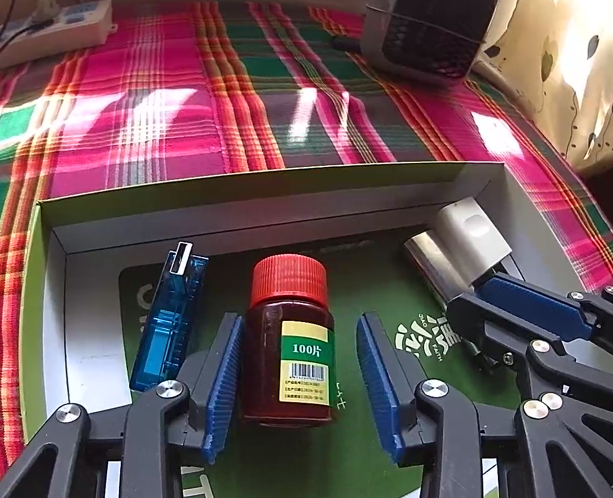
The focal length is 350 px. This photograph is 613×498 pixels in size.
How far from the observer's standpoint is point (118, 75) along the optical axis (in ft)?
0.68

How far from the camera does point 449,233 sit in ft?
0.54

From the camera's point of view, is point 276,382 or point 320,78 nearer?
point 276,382

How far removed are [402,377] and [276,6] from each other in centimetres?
42.1

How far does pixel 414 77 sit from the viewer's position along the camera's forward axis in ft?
0.94

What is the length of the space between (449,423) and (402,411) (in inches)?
0.47

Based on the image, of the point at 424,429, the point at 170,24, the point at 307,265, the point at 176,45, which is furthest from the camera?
the point at 170,24

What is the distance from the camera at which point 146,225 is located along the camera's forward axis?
0.425 feet

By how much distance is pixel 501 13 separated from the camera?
378 millimetres

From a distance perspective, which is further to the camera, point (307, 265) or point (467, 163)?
point (467, 163)

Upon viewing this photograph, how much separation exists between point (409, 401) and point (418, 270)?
0.10 m

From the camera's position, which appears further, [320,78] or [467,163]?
[320,78]

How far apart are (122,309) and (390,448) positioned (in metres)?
0.11

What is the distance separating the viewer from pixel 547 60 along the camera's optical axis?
38.4 centimetres

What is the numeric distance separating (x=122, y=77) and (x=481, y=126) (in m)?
0.31

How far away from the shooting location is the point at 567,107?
0.39 metres

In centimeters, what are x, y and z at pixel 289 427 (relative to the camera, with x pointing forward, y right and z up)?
(11.0, -0.6, -6.2)

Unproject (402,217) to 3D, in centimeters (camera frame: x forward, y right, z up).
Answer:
(18.0, 5.1, 1.6)

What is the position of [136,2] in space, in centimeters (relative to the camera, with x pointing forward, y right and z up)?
(29.9, -20.2, 29.1)

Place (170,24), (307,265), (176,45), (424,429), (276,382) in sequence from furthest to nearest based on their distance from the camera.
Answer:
1. (170,24)
2. (176,45)
3. (307,265)
4. (276,382)
5. (424,429)

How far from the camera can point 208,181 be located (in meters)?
0.13

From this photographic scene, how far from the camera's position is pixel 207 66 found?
236 mm

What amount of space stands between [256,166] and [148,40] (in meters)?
0.19
